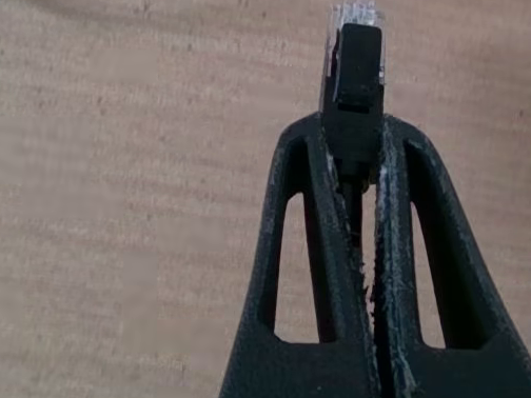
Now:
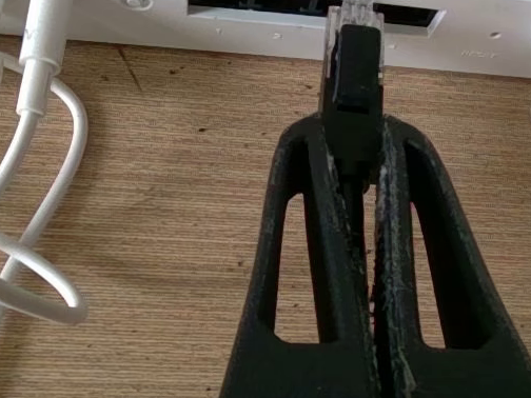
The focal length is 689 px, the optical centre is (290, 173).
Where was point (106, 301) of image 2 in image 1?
[24, 20]
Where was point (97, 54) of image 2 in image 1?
out of view
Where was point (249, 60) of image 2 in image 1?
out of view
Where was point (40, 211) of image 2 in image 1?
out of view
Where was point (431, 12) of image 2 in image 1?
out of view
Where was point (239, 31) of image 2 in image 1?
out of view
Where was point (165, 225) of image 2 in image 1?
out of view
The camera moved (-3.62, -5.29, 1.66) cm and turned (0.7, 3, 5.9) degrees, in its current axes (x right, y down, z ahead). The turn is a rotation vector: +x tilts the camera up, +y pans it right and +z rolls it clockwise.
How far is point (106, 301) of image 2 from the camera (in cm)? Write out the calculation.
In image 1: (24, 20)
Lens distortion: small
Corrected for the turn = (24, 20) rotated by (-0.7, -3, -5.9) degrees = (-32, 56)
Disparity in y = 56 - 301 = -245 px
Pixels from centre = 56 - 173 = -117 px
Depth = (focal length * move down - pixels from centre * move ahead) / disparity = (689 * (-5.29) - (-117) * 1.66) / (-245) = (-3644.81 - (-194.22)) / (-245) = -3450.59 / (-245) = 14.1 cm
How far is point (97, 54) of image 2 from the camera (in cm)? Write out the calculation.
In image 1: out of view, so can't triangulate
Estimated depth ≈ 15.9 cm
